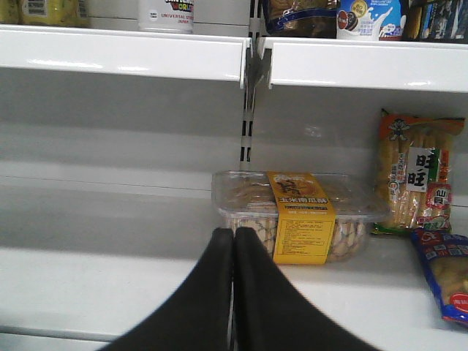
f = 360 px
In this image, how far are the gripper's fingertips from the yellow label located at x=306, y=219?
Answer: 34.9 cm
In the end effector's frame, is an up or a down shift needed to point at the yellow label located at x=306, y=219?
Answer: down
